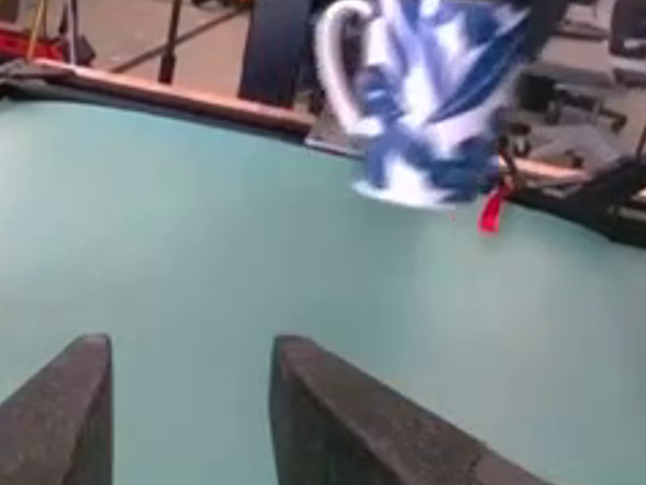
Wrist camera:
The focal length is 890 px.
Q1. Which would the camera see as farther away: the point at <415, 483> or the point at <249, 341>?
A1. The point at <249, 341> is the farther one.

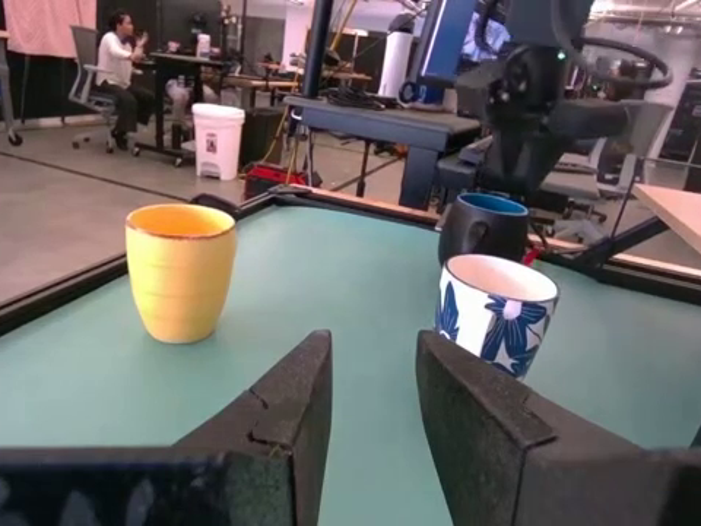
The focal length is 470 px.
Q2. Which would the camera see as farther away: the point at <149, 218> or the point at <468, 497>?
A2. The point at <149, 218> is the farther one.

